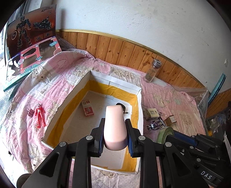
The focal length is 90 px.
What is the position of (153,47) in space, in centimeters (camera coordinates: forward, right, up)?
(54.4, 29.1, 37.6)

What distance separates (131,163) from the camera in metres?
0.18

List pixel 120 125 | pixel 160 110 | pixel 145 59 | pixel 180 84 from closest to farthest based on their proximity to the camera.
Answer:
pixel 120 125 → pixel 160 110 → pixel 145 59 → pixel 180 84

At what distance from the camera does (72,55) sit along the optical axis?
514 millimetres

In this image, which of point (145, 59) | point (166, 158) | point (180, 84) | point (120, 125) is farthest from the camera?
point (180, 84)

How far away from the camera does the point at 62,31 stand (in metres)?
0.50

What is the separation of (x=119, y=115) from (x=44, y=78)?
514 millimetres

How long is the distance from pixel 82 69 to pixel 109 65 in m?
0.22

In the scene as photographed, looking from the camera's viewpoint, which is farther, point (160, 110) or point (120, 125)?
point (160, 110)

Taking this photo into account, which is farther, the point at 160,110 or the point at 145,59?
the point at 145,59

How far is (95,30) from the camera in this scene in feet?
1.66

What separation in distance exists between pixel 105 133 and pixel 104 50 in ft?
2.22

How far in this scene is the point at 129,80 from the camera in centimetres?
59.5

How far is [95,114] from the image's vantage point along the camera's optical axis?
35.2cm

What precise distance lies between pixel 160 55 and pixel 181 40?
0.783ft

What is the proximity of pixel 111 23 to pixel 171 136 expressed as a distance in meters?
0.69

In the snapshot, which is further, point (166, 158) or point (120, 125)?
point (120, 125)

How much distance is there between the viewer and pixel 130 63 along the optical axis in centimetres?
66.6

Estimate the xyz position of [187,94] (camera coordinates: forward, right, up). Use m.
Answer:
(0.704, 0.755, 0.042)

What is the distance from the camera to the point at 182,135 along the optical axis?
108mm

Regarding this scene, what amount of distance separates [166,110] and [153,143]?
19.97 inches

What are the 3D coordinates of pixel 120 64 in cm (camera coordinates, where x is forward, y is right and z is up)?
(68.5, 4.1, 27.2)

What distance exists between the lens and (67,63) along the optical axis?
0.50 m
